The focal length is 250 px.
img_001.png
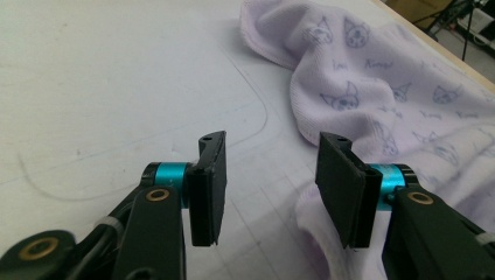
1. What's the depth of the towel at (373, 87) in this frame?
It's about 19.0 cm away.
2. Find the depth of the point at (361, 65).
Roughly 21.0 cm from the viewpoint.
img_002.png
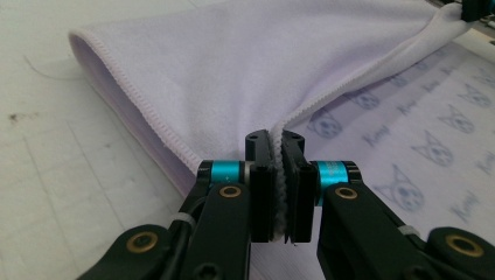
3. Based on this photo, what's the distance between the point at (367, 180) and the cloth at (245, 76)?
It comes to 10.3 cm.
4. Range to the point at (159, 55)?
Approximately 16.6 cm.
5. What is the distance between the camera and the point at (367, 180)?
15.2 cm.
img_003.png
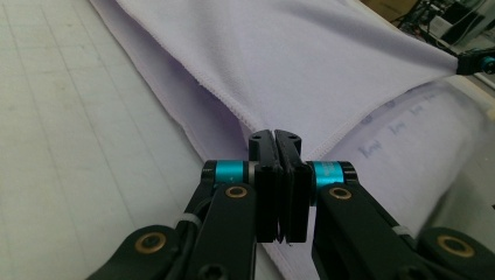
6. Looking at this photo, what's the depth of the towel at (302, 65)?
About 22.1 cm.
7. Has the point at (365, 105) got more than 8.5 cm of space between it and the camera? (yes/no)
Yes.
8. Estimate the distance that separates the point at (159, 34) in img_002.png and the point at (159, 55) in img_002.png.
It comes to 2.2 cm.
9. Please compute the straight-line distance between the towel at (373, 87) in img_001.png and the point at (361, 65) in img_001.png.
3.1 cm
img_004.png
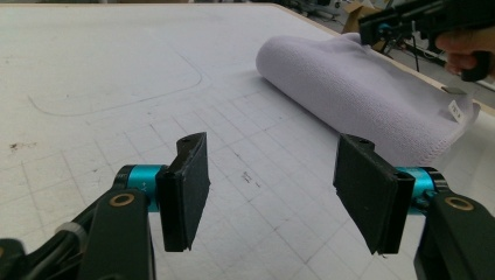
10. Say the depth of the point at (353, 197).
It's 9.0 cm away.
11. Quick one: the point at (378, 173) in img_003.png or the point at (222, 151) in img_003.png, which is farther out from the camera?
The point at (378, 173) in img_003.png sits farther back.
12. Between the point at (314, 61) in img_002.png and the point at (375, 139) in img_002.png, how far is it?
Close to 7.5 cm.
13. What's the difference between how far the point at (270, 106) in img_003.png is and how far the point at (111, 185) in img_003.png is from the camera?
Looks like 5.7 cm.
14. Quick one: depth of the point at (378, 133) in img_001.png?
I'd estimate 16.3 cm.
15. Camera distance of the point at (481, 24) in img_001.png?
I'd estimate 243.4 cm.
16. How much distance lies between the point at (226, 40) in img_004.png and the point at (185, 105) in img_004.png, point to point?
About 17.2 cm, straight-line.
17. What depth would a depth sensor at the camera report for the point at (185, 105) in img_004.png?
Roughly 22.3 cm from the viewpoint.
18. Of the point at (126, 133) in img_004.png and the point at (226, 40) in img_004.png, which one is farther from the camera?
The point at (226, 40) in img_004.png is more distant.
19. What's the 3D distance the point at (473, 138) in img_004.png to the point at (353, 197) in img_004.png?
roughly 30.7 cm
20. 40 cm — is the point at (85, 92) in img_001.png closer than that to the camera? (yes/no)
Yes.
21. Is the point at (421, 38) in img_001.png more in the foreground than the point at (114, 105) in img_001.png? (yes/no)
No.
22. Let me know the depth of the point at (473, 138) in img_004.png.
Depth: 29.5 cm.
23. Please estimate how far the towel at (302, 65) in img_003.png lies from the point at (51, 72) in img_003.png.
Straight line: 18.0 cm.
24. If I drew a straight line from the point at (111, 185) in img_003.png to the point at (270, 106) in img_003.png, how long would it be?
My estimate is 10.6 cm.
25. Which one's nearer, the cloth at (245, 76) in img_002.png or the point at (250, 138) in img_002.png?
The point at (250, 138) in img_002.png, I think.
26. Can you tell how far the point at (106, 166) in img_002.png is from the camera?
About 12.6 cm.
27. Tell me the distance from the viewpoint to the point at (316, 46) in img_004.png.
The depth is 26.4 cm.
